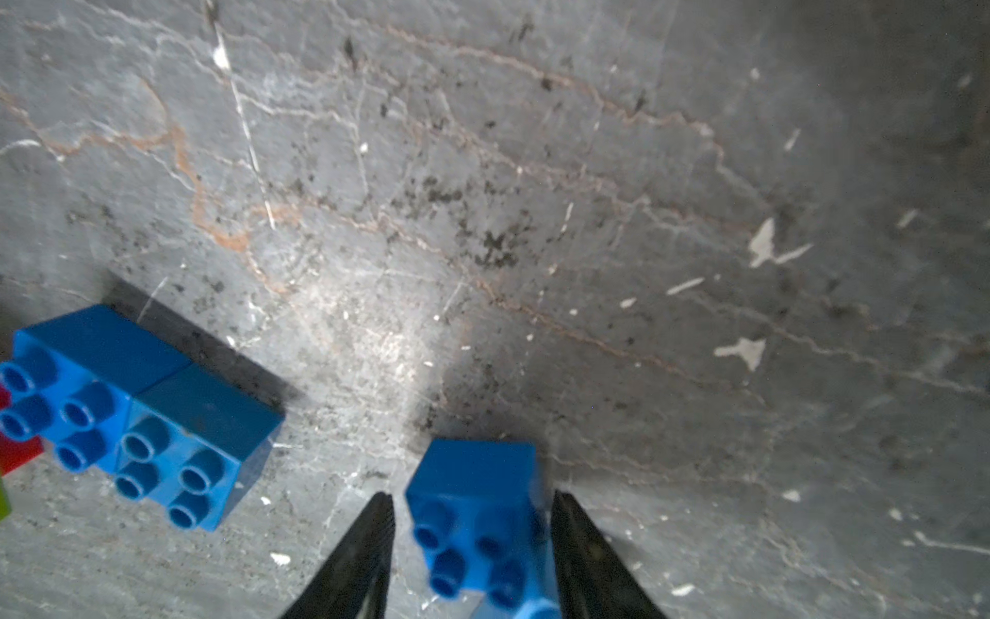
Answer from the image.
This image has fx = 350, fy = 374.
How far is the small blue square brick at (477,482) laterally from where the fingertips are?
left by 0.1 centimetres
